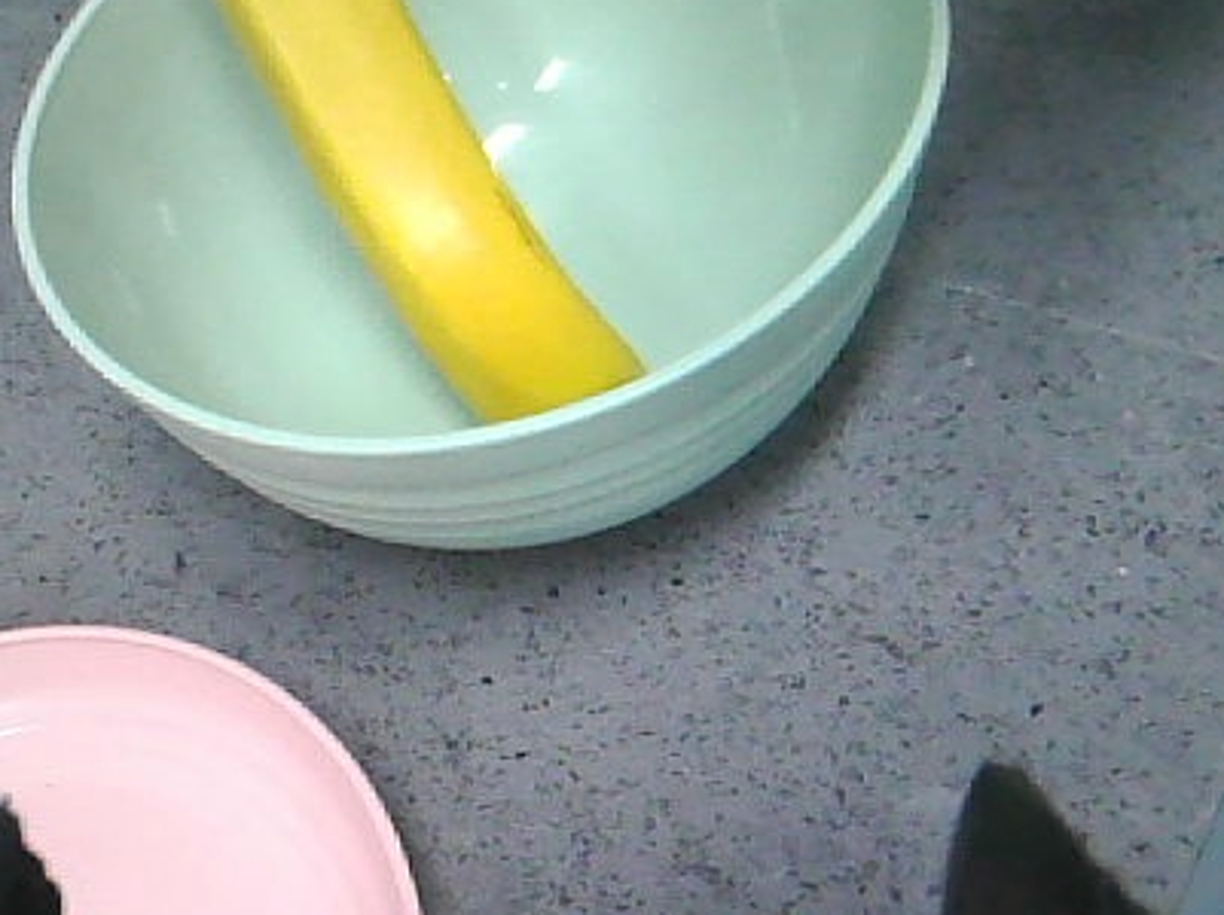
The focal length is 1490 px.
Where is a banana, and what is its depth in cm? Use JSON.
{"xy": [489, 300], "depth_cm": 34.3}
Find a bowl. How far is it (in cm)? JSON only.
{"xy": [700, 108], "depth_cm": 38.2}
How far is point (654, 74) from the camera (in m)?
0.390
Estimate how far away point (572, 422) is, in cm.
25.7
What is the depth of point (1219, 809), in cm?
29.8
